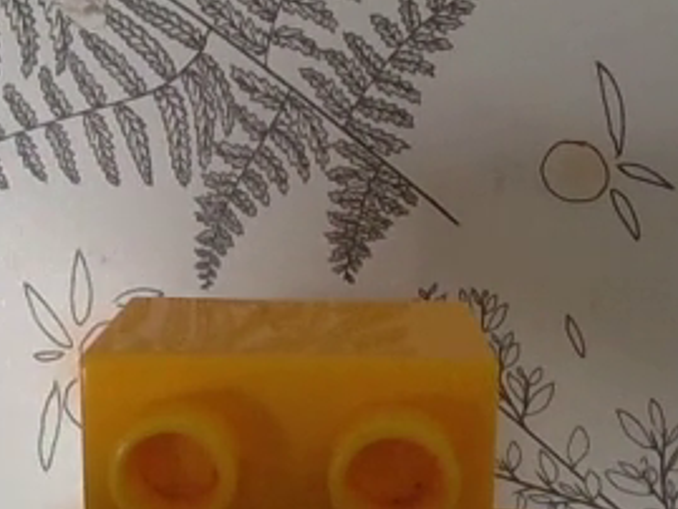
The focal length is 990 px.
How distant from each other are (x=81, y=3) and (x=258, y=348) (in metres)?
0.069

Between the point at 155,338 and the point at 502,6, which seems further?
the point at 502,6

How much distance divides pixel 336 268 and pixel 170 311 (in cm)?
4.4

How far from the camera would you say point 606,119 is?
0.125m

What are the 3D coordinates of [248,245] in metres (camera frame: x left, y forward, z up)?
(0.012, 0.133, 0.001)

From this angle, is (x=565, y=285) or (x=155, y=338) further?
(x=565, y=285)

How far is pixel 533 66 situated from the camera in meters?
0.125

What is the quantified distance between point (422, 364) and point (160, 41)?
68 millimetres

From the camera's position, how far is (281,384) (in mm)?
79

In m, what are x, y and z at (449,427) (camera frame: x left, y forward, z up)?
(-0.009, 0.080, -0.014)

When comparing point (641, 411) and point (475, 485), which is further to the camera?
point (641, 411)

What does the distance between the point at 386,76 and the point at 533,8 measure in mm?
20

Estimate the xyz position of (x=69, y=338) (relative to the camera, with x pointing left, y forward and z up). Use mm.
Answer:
(38, 138, -12)

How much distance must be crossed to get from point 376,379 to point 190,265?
0.060m

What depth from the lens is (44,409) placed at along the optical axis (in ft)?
0.460

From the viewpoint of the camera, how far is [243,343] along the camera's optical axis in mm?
82

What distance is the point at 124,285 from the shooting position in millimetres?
135

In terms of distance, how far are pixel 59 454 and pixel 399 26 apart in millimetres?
77

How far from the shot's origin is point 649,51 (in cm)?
12.3

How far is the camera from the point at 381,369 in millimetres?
79

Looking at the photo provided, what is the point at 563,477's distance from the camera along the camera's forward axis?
135 millimetres
